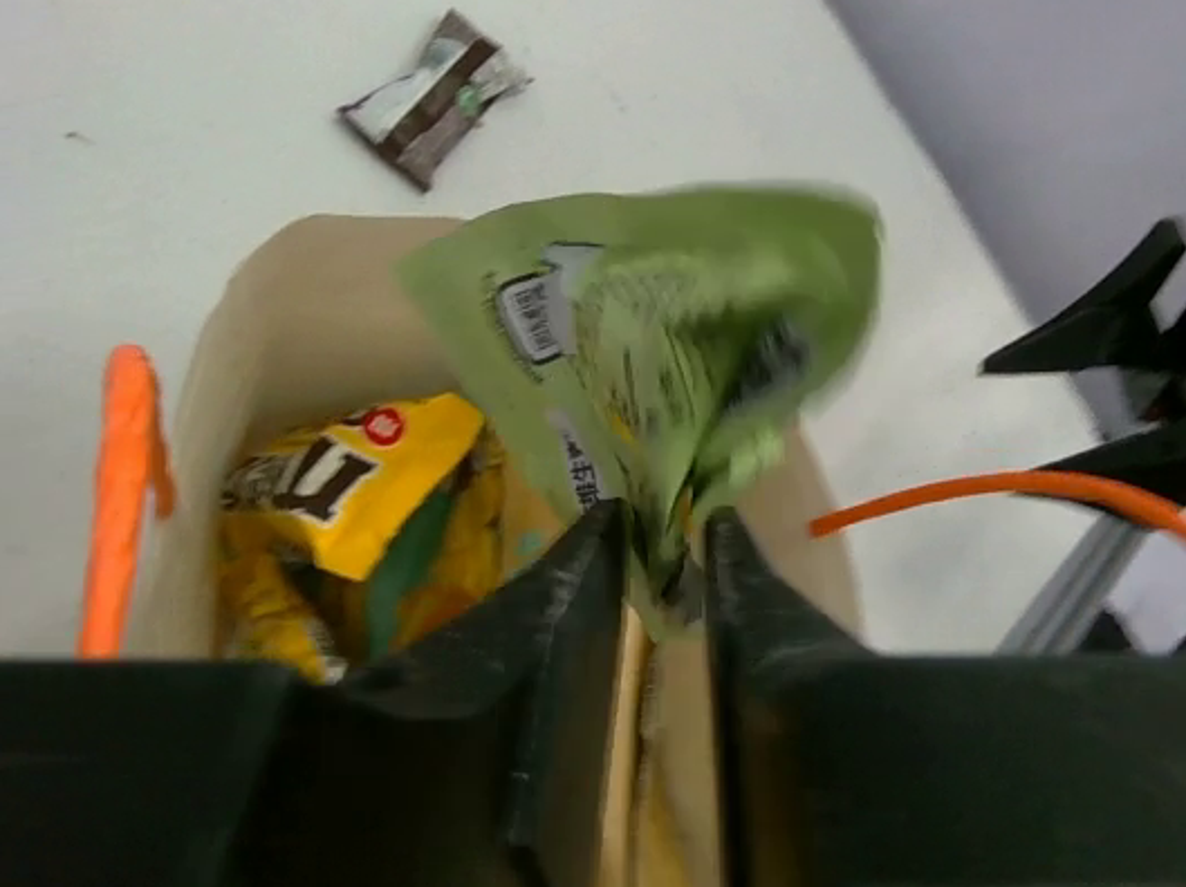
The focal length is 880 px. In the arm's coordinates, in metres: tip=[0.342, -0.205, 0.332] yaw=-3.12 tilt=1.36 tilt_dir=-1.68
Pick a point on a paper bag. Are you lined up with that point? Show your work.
Paper bag: at (265, 269)
Spot straight below the gripper: (662, 523)
Gap right in the image: about -0.067 m
Gap up in the image: about 0.059 m
Image right, in the arm's axes = (cos(yaw), sin(yaw)) = (cos(-3.12), sin(-3.12)) = (-1.000, -0.022)
Image up, in the arm's axes = (-sin(yaw), cos(yaw)) = (0.022, -1.000)
Move = gap right * image right + gap up * image up = -0.067 * (-1.000, -0.022) + 0.059 * (0.022, -1.000) = (0.068, -0.058) m
Target = tip + move = (0.342, -0.205) + (0.068, -0.058) = (0.410, -0.263) m
Length of the move = sqrt(0.068^2 + (-0.058)^2) = 0.089 m
Lined up (within 0.02 m)? 0.089 >= 0.02, so no
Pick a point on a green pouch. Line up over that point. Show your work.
Green pouch: at (666, 319)
Spot straight below the gripper: (662, 523)
Gap right in the image: about -0.018 m
Gap up in the image: about 0.017 m
Image right, in the arm's axes = (cos(yaw), sin(yaw)) = (cos(-3.12), sin(-3.12)) = (-1.000, -0.022)
Image up, in the arm's axes = (-sin(yaw), cos(yaw)) = (0.022, -1.000)
Move = gap right * image right + gap up * image up = -0.018 * (-1.000, -0.022) + 0.017 * (0.022, -1.000) = (0.018, -0.017) m
Target = tip + move = (0.342, -0.205) + (0.018, -0.017) = (0.360, -0.222) m
Length of the move = sqrt(0.018^2 + (-0.017)^2) = 0.025 m
Already lined up (within 0.02 m)? 0.025 >= 0.02, so no
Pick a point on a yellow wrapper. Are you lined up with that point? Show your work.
Yellow wrapper: at (355, 471)
Spot straight below the gripper: (662, 523)
Gap right in the image: about -0.032 m
Gap up in the image: about 0.044 m
Image right, in the arm's axes = (cos(yaw), sin(yaw)) = (cos(-3.12), sin(-3.12)) = (-1.000, -0.022)
Image up, in the arm's axes = (-sin(yaw), cos(yaw)) = (0.022, -1.000)
Move = gap right * image right + gap up * image up = -0.032 * (-1.000, -0.022) + 0.044 * (0.022, -1.000) = (0.033, -0.043) m
Target = tip + move = (0.342, -0.205) + (0.033, -0.043) = (0.375, -0.248) m
Length of the move = sqrt(0.033^2 + (-0.043)^2) = 0.054 m
Lined up (within 0.02 m)? 0.054 >= 0.02, so no
